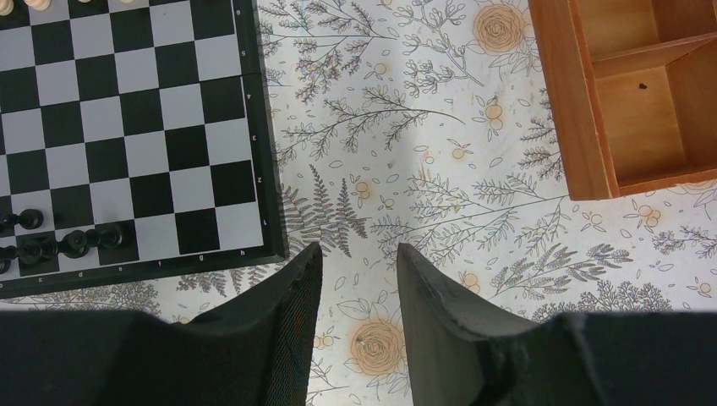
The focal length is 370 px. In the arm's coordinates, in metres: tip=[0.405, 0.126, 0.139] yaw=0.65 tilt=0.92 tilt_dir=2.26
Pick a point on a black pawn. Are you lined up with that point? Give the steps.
Black pawn: pixel (30, 217)
Where the gripper would land, going straight down: (370, 238)
Gap right in the picture ~ -0.256 m
Gap up in the picture ~ 0.016 m
Picture right, in the arm's axes = (cos(yaw), sin(yaw)) = (cos(0.65), sin(0.65)) = (0.796, 0.605)
Picture up, in the arm's axes = (-sin(yaw), cos(yaw)) = (-0.605, 0.796)
Move = gap right * picture right + gap up * picture up = -0.256 * (0.796, 0.605) + 0.016 * (-0.605, 0.796) = (-0.213, -0.142) m
Target = tip + move = (0.405, 0.126) + (-0.213, -0.142) = (0.192, -0.016) m
Distance to move = sqrt((-0.213)**2 + (-0.142)**2) = 0.256 m
Lined up (within 0.02 m)? 0.256 >= 0.02, so no
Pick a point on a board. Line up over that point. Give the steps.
Board: pixel (135, 130)
Where the gripper would land, going straight down: (370, 238)
Gap right in the picture ~ -0.177 m
Gap up in the picture ~ 0.082 m
Picture right, in the arm's axes = (cos(yaw), sin(yaw)) = (cos(0.65), sin(0.65)) = (0.796, 0.605)
Picture up, in the arm's axes = (-sin(yaw), cos(yaw)) = (-0.605, 0.796)
Move = gap right * picture right + gap up * picture up = -0.177 * (0.796, 0.605) + 0.082 * (-0.605, 0.796) = (-0.191, -0.042) m
Target = tip + move = (0.405, 0.126) + (-0.191, -0.042) = (0.214, 0.084) m
Distance to move = sqrt((-0.191)**2 + (-0.042)**2) = 0.196 m
Already lined up (within 0.02 m)? 0.196 >= 0.02, so no
